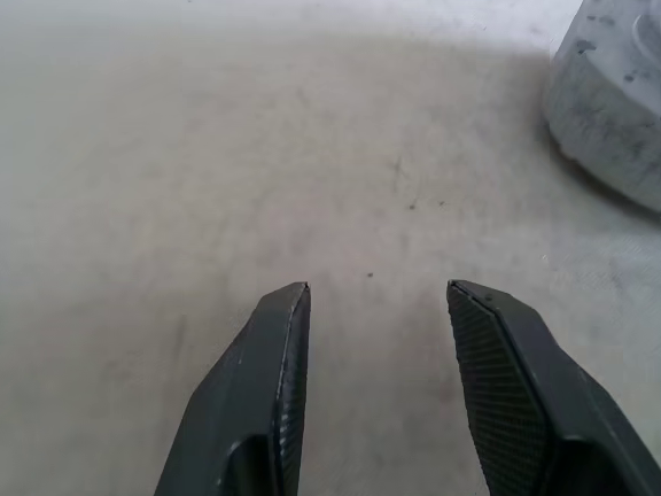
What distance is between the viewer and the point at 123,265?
0.355ft

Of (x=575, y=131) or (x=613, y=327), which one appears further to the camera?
(x=575, y=131)

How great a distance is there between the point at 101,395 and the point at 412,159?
0.102 m

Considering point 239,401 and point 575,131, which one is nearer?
point 239,401

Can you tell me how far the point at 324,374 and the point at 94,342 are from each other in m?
0.050

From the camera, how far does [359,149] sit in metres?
0.138

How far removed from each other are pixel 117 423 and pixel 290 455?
0.037 metres

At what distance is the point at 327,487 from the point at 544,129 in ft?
0.426

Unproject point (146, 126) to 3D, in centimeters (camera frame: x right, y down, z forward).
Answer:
(-5.5, -3.6, 13.7)

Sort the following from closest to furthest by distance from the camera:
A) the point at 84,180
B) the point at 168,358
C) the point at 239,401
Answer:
the point at 239,401 < the point at 168,358 < the point at 84,180

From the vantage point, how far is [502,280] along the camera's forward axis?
114 millimetres

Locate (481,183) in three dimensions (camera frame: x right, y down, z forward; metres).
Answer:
(0.045, -0.019, 0.134)

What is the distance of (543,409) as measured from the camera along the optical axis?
0.061 metres

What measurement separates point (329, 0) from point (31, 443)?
18.1 cm

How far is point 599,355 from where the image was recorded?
10.4 cm

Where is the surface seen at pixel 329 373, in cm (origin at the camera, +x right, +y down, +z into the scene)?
(0.0, 2.7, 9.6)

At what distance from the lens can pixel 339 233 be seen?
0.391 ft

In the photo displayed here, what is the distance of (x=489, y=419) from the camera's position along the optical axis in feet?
0.277

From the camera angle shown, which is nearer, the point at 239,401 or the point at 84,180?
the point at 239,401

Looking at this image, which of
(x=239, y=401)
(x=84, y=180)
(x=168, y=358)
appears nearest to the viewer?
(x=239, y=401)

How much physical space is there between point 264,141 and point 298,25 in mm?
65

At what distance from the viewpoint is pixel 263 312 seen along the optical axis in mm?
92

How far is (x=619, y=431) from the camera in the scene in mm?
61
